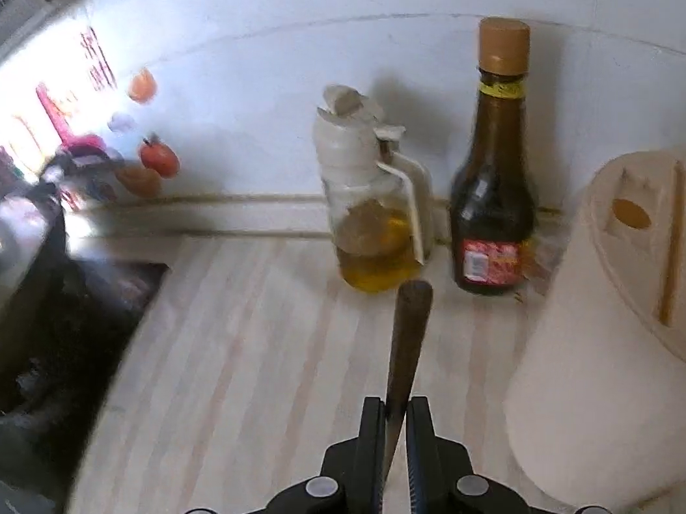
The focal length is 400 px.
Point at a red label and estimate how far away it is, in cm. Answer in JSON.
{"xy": [491, 263], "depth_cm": 32.0}
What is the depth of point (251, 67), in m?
0.285
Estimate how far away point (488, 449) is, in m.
0.283
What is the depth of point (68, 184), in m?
0.433
